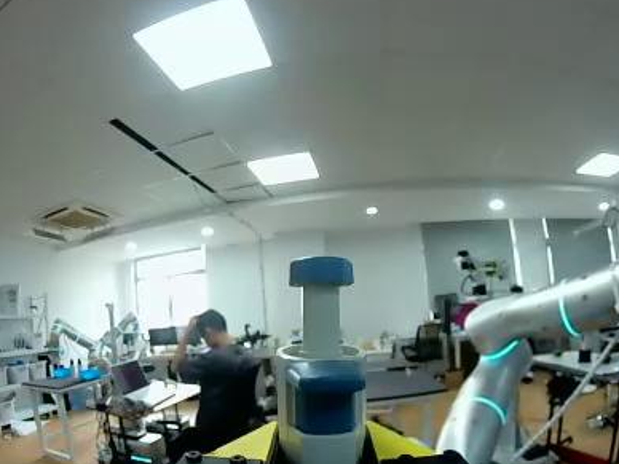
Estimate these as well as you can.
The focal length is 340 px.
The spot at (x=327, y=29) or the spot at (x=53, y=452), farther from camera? The spot at (x=53, y=452).
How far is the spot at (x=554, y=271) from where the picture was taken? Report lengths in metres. Approximately 4.81 meters.
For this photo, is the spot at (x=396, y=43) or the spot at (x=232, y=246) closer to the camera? The spot at (x=396, y=43).
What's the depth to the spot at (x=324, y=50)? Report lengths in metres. Approximately 1.78 meters.
